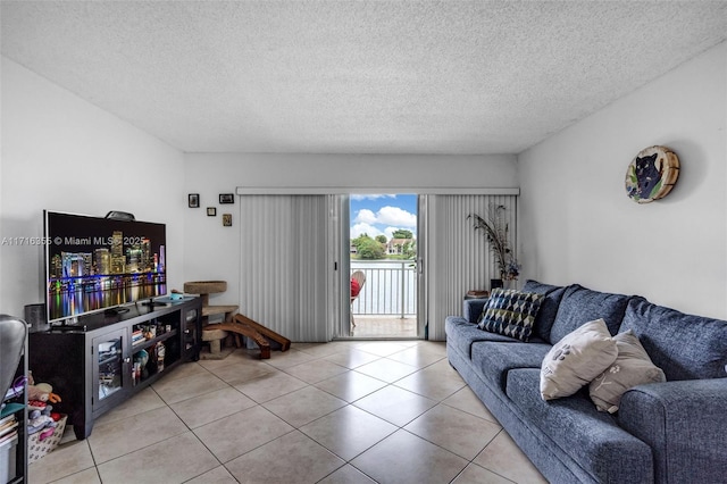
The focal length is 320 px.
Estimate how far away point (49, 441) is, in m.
1.897
